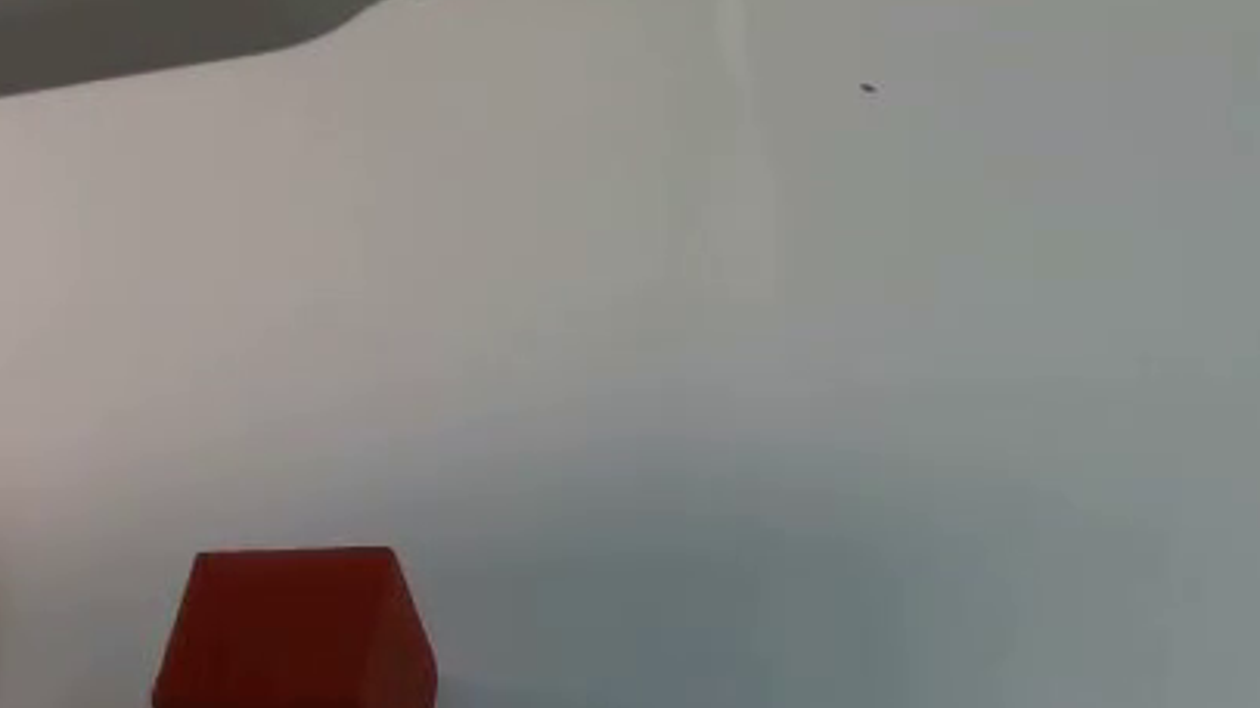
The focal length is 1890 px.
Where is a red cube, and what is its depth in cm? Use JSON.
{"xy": [296, 694], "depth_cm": 44.5}
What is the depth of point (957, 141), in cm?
66.0
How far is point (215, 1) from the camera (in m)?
0.76
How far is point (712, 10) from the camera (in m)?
0.72
